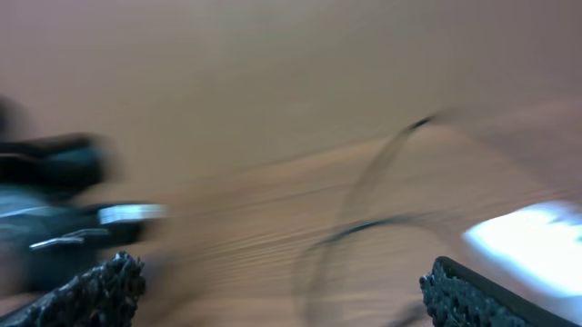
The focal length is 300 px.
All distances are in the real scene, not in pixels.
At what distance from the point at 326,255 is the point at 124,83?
23.80 inches

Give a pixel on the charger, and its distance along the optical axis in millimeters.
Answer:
[363, 225], 381 millimeters

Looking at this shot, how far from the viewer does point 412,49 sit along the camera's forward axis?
20.17 inches

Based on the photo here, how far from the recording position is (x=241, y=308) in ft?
1.17

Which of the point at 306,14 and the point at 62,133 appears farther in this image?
the point at 62,133

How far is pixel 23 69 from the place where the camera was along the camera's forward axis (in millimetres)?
635

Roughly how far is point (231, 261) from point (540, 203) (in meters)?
0.39

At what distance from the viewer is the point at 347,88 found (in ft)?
1.90

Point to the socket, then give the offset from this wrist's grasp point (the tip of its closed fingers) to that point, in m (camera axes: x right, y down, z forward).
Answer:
(532, 238), offset (0.221, 0.034, 0.169)

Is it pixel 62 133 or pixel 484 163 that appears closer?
pixel 484 163

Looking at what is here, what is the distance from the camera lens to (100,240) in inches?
10.31

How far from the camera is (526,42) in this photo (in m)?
0.46

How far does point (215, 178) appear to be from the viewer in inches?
31.68

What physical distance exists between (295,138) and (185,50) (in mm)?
307

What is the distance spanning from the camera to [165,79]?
0.69 metres

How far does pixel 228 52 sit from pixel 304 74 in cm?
16.8

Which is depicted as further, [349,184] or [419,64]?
[419,64]

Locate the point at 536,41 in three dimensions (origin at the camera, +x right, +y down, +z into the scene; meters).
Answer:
(0.386, -0.189, 0.456)

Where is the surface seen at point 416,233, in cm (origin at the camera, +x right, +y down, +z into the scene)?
(14.4, 8.1, 33.0)
